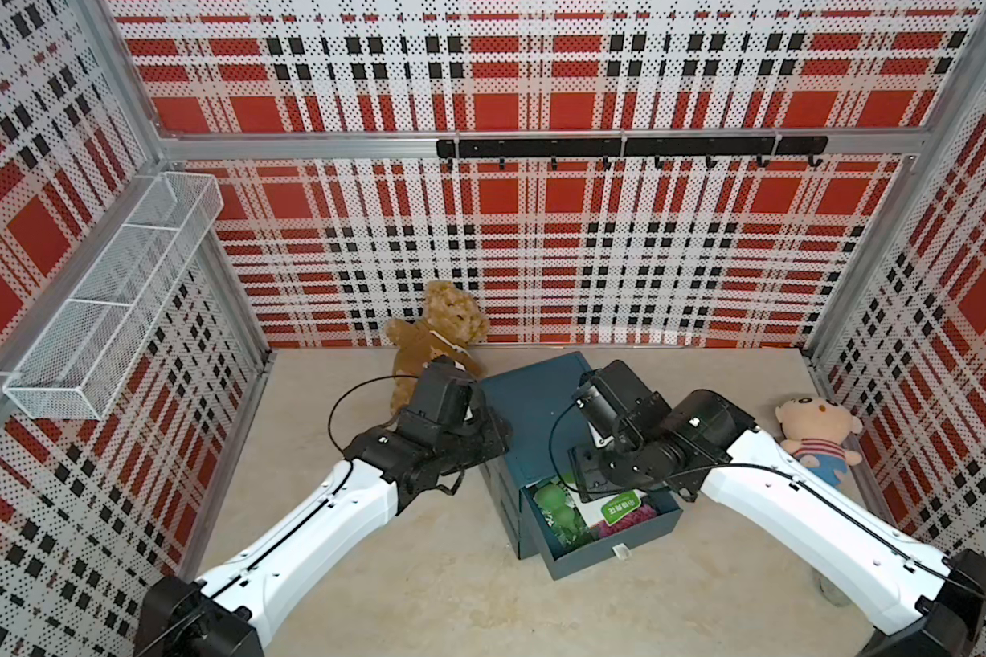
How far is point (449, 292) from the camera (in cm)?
115.4
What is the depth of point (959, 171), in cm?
88.6
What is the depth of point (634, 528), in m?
0.735
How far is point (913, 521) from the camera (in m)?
0.995
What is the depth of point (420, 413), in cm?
62.7
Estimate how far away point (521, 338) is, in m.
1.291
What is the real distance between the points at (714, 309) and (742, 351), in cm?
11.5
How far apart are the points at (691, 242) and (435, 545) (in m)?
0.716
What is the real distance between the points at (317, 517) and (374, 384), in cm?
23.8
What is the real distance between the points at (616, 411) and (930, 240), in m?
0.741
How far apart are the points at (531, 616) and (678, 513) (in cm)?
28.4
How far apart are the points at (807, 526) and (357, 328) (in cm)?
101.2
